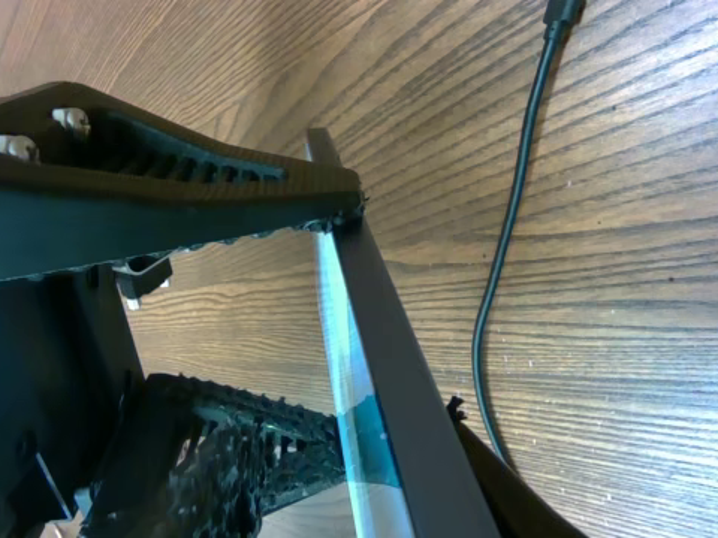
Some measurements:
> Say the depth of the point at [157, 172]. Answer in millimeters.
110 millimeters.
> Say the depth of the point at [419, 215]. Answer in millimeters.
256 millimeters.
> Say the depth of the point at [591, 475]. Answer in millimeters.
230 millimeters.
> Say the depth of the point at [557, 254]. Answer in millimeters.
213 millimeters.
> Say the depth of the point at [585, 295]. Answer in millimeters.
209 millimeters.
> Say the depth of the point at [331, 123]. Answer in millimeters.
281 millimeters.
